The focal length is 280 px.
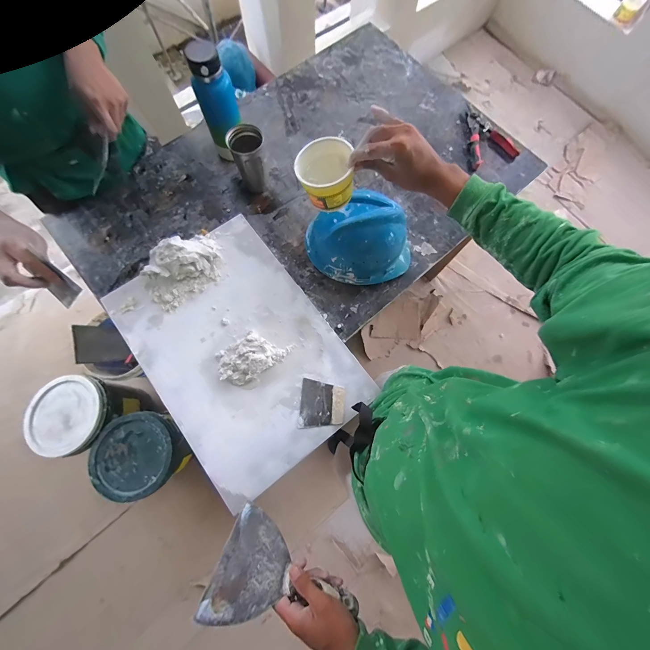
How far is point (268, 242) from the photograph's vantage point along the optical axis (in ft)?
2.441

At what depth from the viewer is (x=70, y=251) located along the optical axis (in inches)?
28.15

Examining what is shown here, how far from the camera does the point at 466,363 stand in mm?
1419

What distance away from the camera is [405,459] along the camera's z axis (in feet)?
1.147

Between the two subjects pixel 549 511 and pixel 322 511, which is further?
pixel 322 511

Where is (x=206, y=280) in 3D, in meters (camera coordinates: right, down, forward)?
(-0.298, -0.113, 0.696)

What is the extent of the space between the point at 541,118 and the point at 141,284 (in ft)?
8.378

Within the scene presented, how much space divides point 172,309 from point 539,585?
74.2cm

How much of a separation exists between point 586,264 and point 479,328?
1.280m

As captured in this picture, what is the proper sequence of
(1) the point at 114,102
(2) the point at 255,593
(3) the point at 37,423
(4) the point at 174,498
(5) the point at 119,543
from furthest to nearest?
(4) the point at 174,498
(5) the point at 119,543
(3) the point at 37,423
(1) the point at 114,102
(2) the point at 255,593

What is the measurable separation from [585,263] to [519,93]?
96.58 inches

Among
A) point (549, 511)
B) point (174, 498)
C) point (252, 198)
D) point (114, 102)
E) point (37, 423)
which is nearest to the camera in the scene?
point (549, 511)

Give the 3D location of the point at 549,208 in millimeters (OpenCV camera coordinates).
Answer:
(1438, -747, 1765)

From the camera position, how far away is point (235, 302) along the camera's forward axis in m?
0.688

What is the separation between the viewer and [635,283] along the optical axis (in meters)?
0.228

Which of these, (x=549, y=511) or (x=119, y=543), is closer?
(x=549, y=511)

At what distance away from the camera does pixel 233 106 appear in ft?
2.257

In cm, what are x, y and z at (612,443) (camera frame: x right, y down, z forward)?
(17.6, 7.2, 16.9)

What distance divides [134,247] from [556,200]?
7.436ft

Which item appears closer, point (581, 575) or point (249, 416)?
point (581, 575)

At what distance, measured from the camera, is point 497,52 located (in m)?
1.941

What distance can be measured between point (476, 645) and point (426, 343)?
1331mm

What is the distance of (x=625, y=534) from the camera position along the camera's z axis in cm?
14.7
